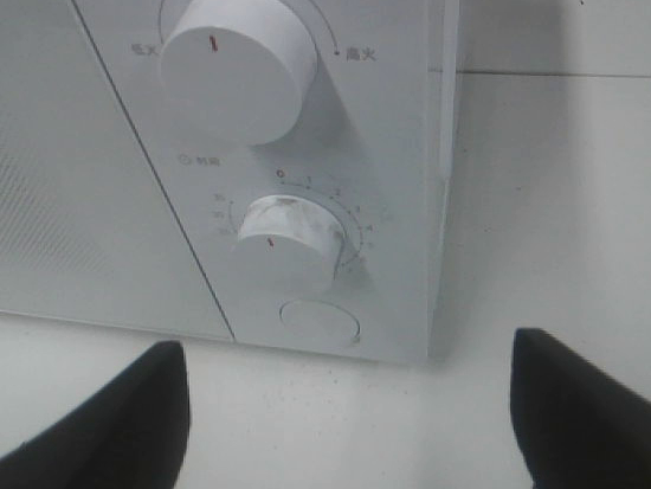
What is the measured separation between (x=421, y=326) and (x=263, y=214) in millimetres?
89

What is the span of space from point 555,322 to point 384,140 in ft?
0.57

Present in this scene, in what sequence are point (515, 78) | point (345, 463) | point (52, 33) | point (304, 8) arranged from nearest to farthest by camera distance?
1. point (304, 8)
2. point (52, 33)
3. point (345, 463)
4. point (515, 78)

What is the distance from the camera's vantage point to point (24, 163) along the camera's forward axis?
0.680 ft

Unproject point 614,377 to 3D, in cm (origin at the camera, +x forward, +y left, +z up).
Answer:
(27.2, -13.2, -6.0)

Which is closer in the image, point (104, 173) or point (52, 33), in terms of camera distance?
point (52, 33)

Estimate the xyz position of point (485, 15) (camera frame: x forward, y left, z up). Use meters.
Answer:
(0.455, -0.125, 0.178)

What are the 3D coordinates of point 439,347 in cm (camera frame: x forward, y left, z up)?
(28.9, -5.6, -5.0)

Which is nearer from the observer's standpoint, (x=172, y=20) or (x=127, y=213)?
(x=172, y=20)

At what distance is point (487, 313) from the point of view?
11.73 inches

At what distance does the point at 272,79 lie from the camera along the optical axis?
137 millimetres

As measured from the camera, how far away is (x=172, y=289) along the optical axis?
0.838ft

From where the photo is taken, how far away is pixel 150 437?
0.10 m

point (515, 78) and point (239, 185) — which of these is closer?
point (239, 185)

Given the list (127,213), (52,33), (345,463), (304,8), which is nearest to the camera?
(304,8)

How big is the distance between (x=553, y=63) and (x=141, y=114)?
0.33 meters

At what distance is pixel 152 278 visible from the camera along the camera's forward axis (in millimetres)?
252

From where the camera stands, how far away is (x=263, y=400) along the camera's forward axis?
28.2 centimetres

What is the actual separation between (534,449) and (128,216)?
0.16m

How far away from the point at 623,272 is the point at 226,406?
0.21 m

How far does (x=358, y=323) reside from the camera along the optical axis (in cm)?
24.6

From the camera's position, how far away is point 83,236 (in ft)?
0.77

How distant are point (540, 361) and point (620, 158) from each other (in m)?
0.29
